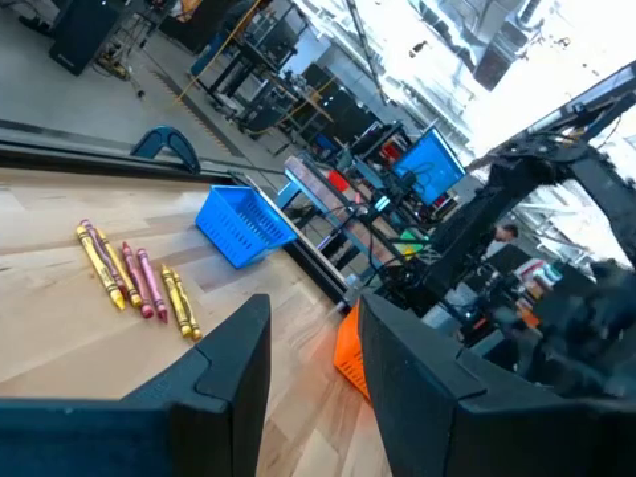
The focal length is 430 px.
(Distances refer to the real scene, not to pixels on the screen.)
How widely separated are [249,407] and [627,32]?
391.2 centimetres

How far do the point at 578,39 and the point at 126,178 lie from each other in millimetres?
3844

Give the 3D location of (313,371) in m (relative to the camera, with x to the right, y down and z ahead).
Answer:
(-0.007, 0.160, 0.516)

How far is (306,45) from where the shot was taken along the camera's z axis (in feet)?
14.30

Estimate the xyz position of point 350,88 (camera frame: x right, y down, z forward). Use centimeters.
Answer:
(31.7, -153.2, 442.5)

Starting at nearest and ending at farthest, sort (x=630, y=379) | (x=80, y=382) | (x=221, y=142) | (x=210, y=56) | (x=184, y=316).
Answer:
(x=80, y=382) < (x=184, y=316) < (x=630, y=379) < (x=221, y=142) < (x=210, y=56)

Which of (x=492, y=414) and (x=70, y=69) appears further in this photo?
(x=70, y=69)

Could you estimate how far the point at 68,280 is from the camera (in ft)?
1.04

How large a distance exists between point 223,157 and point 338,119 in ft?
4.33

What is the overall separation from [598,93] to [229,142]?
3018 mm

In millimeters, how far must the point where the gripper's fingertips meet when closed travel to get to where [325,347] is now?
502

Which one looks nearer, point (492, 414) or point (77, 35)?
point (492, 414)

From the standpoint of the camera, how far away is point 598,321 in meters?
0.49

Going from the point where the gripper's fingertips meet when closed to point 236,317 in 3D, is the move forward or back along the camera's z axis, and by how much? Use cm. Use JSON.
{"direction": "back", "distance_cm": 2.3}

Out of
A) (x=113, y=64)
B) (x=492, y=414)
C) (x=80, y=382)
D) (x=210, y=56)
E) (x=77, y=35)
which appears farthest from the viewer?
(x=210, y=56)

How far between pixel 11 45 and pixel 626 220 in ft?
10.68

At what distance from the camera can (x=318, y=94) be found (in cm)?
446.3

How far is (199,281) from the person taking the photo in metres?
0.47

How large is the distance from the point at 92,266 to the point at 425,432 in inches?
13.65

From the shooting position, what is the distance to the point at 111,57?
347.0cm

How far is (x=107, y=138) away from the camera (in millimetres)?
2615

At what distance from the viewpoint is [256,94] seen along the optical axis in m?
4.59

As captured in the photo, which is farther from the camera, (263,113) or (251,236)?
(263,113)

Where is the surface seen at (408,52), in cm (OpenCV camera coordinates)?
(86.4, -180.2, 424.3)

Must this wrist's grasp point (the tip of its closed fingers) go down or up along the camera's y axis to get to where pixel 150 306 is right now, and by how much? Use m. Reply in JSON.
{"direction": "down", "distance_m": 0.039}

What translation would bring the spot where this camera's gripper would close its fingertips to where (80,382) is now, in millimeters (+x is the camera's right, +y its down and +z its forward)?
(-154, 73, 152)

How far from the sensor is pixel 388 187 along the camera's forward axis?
2.42 meters
